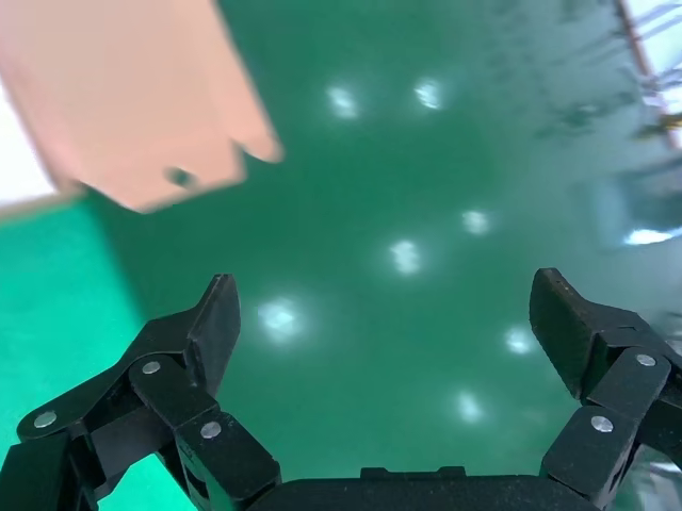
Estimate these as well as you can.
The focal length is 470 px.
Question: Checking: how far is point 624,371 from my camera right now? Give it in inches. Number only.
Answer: 3.7

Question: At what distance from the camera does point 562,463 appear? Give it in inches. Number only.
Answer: 2.8

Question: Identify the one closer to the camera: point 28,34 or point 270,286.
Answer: point 28,34

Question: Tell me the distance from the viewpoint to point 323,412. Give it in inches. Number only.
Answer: 22.2

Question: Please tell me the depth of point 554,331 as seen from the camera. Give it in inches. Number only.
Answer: 5.2

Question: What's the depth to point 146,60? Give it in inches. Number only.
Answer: 19.8

